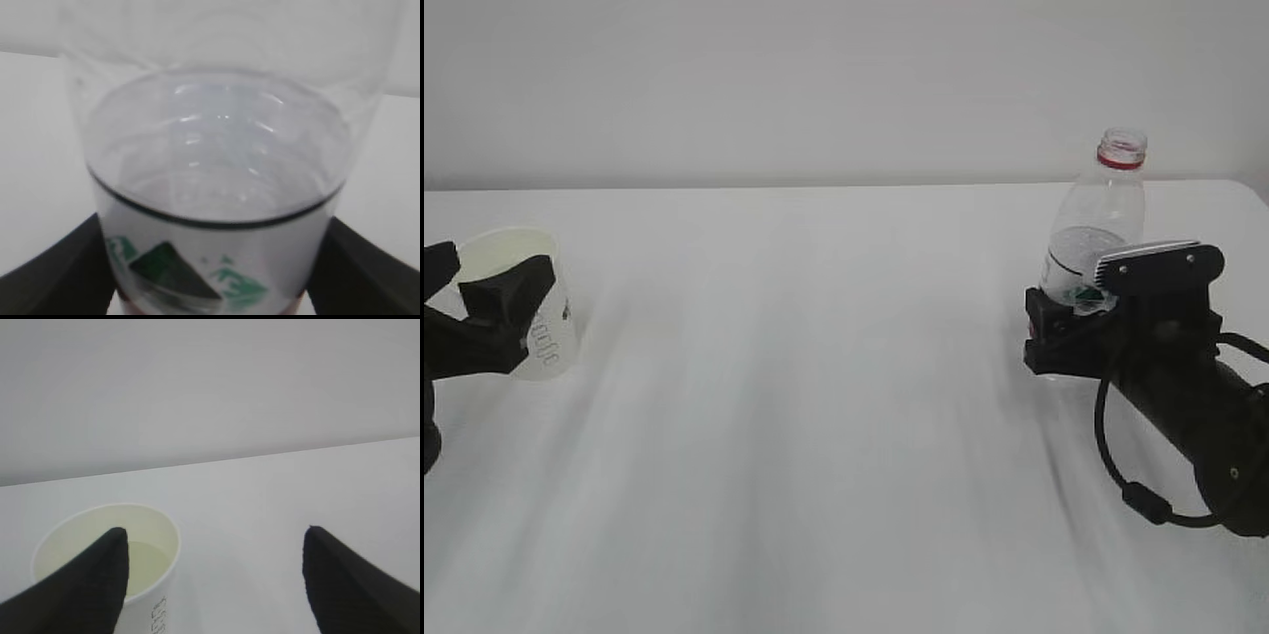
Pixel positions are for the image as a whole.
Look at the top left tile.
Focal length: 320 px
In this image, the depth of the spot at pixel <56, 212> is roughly 215 mm.
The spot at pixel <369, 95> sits 368 mm from the camera.
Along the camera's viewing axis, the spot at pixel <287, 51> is 357 mm out.
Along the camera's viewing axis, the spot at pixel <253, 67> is 368 mm out.
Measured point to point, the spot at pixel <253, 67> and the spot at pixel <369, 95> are 135 mm apart.
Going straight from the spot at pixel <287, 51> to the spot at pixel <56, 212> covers 277 mm.
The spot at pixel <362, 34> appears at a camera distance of 347 mm.
